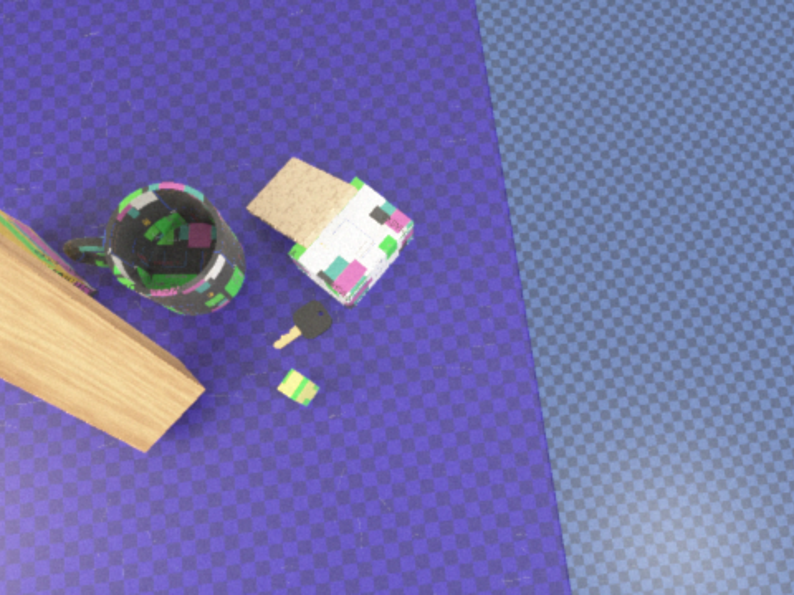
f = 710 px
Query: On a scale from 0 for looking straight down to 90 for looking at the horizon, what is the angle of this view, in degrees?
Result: approx. 12°
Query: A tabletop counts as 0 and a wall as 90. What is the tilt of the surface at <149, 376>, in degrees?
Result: approx. 59°
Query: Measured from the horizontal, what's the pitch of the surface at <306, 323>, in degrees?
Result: approx. 0°
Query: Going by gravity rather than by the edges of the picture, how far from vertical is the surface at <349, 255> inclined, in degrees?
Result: approx. 90°
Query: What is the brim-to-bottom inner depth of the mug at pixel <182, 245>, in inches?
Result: approx. 2.8 inches
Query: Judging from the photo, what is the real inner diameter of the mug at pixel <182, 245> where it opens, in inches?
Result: approx. 2.8 inches
